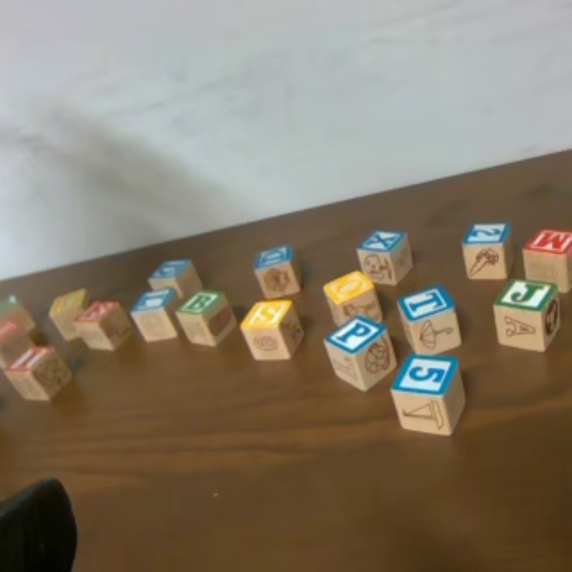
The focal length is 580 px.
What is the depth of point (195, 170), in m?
0.601
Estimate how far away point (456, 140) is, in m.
0.578
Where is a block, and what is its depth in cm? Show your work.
Position in the image: (426, 385)
Edge pixels: (428, 356), (428, 431)
Span in the image = 431 - 356 = 75 px
True span ≈ 4.0 cm
Distance = focal length · true span / span in the image = 580 · 4.0 / 75 = 30.9 cm
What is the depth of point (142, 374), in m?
0.437
